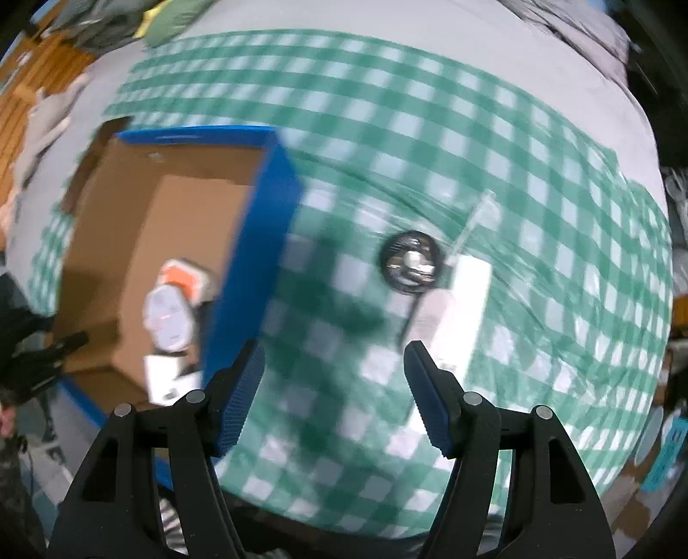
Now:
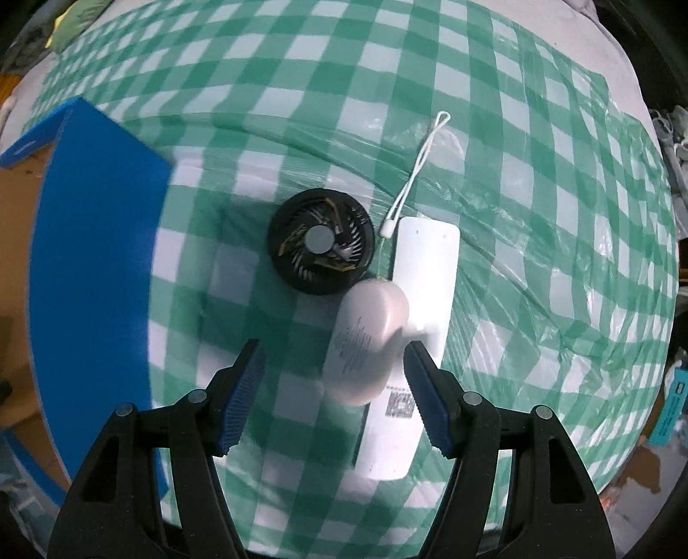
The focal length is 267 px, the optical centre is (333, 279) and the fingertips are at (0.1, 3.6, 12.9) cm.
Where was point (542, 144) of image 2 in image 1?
[553, 212]
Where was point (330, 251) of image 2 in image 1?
[418, 267]
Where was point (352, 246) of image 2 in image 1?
[431, 266]
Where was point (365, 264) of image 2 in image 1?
[435, 279]
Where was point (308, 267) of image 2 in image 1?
[404, 275]
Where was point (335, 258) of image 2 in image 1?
[419, 272]
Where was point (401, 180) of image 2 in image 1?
[459, 232]
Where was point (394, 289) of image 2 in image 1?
[452, 295]
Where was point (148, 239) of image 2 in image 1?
[285, 240]
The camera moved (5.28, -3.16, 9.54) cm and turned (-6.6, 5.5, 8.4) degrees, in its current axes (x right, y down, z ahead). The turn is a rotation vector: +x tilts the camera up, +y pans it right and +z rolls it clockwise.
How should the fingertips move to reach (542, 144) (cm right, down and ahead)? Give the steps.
In image 1: (553, 212)
Lens distortion: too large to triangulate
Depth ≈ 14.9 cm
Right of the camera ≈ 17.4 cm
Down from the camera ≈ -11.3 cm
Offset = (right, down, depth) - fingertips = (17.4, -11.3, 14.9) - (0.1, 3.6, 12.9) = (17.3, -14.9, 2.0) cm
Is that point where the fingertips would close? no
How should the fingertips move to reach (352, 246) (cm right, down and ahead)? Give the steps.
In image 1: (431, 266)
Lens distortion: too large to triangulate
Depth ≈ 13.8 cm
Right of the camera = (x - centre x) × depth / focal length = (352 - 333) × 13.8 / 267 = 1.0 cm
Down from the camera = (y - centre y) × depth / focal length = (246 - 279) × 13.8 / 267 = -1.7 cm
Offset = (right, down, depth) - fingertips = (1.0, -1.7, 13.8) - (0.1, 3.6, 12.9) = (0.9, -5.3, 0.9) cm
Is that point where the fingertips would close? no
